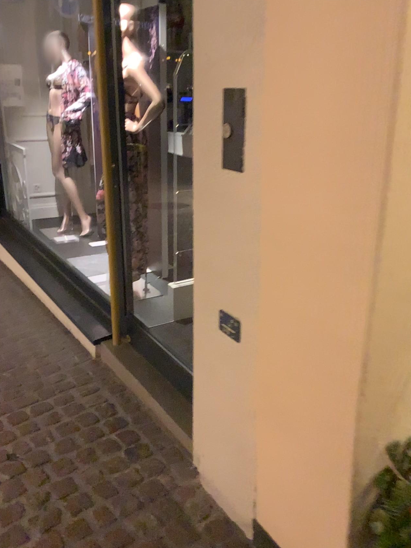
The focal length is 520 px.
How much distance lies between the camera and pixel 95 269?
3536 mm

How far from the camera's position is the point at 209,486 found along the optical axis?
1.87m

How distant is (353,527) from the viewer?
121cm

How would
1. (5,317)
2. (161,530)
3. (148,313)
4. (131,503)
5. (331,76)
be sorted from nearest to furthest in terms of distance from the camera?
(331,76), (161,530), (131,503), (148,313), (5,317)

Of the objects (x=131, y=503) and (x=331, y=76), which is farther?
(x=131, y=503)

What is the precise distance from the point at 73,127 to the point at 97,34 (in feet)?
8.09

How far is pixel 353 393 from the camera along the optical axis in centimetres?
112

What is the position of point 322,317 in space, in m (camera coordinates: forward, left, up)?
(1.16, -0.26, -0.10)

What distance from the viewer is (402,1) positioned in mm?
843

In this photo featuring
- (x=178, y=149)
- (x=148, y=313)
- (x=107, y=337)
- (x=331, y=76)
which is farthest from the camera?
(x=148, y=313)

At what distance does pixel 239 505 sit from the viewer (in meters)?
1.72

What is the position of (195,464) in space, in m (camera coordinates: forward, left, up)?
(1.99, 0.04, -0.73)

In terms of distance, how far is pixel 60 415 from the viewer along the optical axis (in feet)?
7.72

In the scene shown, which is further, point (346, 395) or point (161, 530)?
point (161, 530)

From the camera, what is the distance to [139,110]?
2.38 meters

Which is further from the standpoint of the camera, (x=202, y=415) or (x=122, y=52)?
(x=122, y=52)

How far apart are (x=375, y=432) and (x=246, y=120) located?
0.80 metres

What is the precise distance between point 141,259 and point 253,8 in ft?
5.51

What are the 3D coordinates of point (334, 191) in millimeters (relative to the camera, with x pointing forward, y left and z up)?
(1054, -264, 170)

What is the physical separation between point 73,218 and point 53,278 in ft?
4.01

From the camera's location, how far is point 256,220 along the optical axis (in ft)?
4.36

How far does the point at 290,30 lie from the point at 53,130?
395 cm

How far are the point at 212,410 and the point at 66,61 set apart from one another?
370 centimetres
